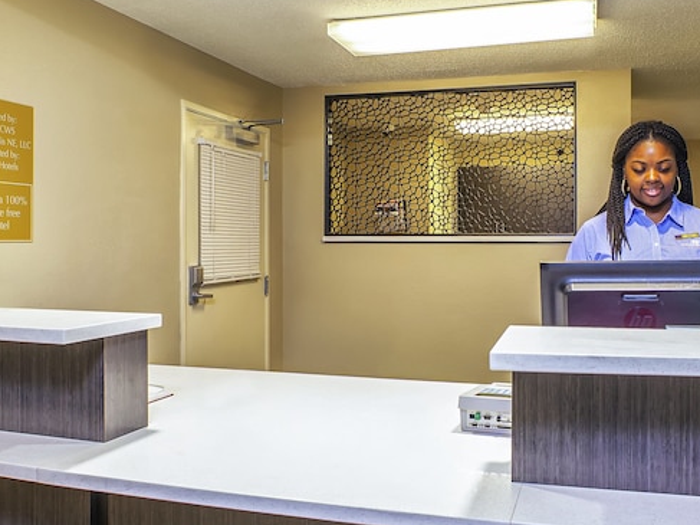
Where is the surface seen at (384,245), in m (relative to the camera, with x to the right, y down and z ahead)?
(0.25, -0.12, 4.69)

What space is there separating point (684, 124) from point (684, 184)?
11.2ft

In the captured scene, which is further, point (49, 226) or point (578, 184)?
point (578, 184)

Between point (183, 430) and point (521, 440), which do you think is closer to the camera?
point (521, 440)

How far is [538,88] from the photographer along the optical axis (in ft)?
14.0

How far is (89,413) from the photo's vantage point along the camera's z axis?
65.0 inches

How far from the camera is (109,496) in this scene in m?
1.66

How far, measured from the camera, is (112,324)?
1582 millimetres

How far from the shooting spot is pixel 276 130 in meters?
4.85

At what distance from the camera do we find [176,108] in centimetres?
376

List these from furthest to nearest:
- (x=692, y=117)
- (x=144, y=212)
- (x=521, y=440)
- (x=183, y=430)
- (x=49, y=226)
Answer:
(x=692, y=117) → (x=144, y=212) → (x=49, y=226) → (x=183, y=430) → (x=521, y=440)

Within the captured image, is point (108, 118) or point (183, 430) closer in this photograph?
point (183, 430)

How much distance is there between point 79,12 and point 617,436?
9.49 feet

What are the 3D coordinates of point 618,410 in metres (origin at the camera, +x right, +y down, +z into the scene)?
(0.48, 0.26, 1.18)

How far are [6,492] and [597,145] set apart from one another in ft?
11.7

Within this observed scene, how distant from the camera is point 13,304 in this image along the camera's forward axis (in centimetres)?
273

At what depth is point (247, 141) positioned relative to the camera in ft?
14.6

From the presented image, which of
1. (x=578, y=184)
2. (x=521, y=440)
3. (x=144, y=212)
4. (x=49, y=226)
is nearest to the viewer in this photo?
(x=521, y=440)

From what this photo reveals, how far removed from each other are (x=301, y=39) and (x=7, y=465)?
108 inches

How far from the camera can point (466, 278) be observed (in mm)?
4498

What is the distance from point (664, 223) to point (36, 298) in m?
2.66

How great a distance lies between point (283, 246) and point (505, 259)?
1.58m

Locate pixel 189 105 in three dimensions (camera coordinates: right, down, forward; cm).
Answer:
(-87, -87, 385)
